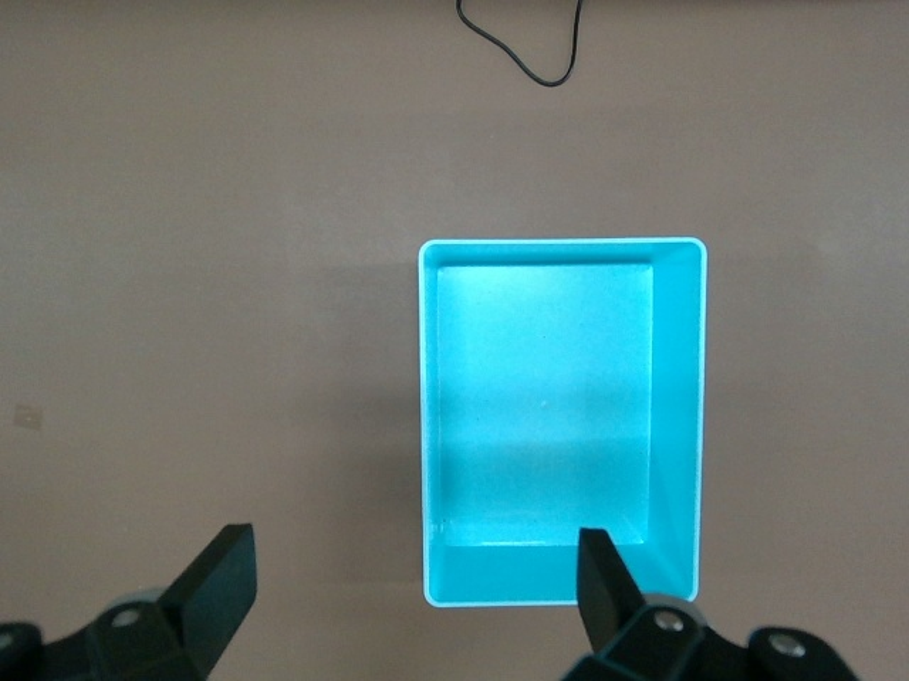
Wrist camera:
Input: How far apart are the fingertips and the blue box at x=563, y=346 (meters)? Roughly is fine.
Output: about 0.42 m
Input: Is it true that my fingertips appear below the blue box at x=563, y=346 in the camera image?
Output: yes
